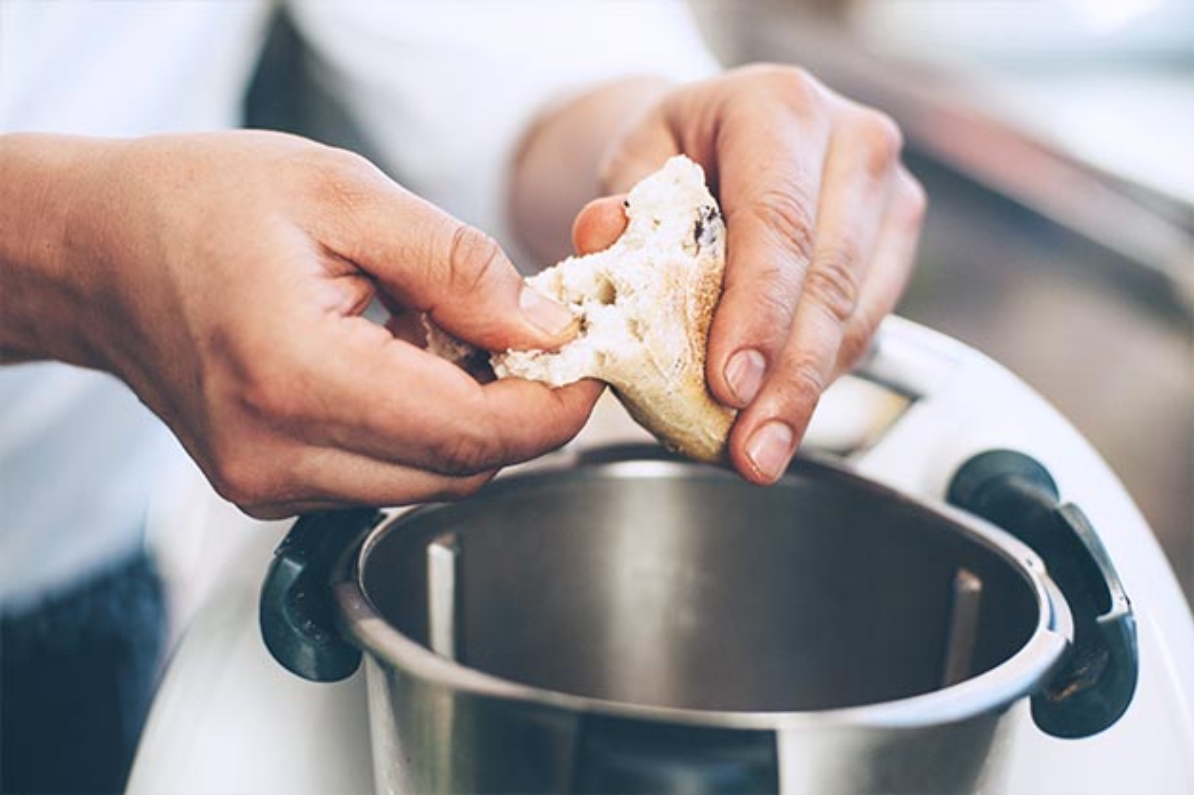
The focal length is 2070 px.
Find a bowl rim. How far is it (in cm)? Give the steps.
Location: (881, 712)
Endpoints: (339, 603), (1069, 638)
Size in pixels = sqrt((1069 - 339)^2 + (638 - 603)^2) = 731 px
True size ≈ 15.7 cm
Distance = focal length * true size / size in pixels = 2070 * 15.7 / 731 = 44.5 cm
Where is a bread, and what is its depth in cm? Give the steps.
Location: (643, 312)
Endpoints: (632, 415), (670, 160)
Size in pixels = sqrt((670 - 632)^2 + (415 - 160)^2) = 258 px
True size ≈ 6.3 cm
Distance = focal length * true size / size in pixels = 2070 * 6.3 / 258 = 50.5 cm
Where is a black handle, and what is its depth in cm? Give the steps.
Location: (1078, 584)
Endpoints: (1006, 451), (1113, 721)
Size in pixels = sqrt((1113 - 1006)^2 + (721 - 451)^2) = 290 px
True size ≈ 7.0 cm
Distance = focal length * true size / size in pixels = 2070 * 7.0 / 290 = 50.0 cm
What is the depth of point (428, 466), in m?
0.49
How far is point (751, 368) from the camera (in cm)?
52.5
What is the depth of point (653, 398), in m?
0.51
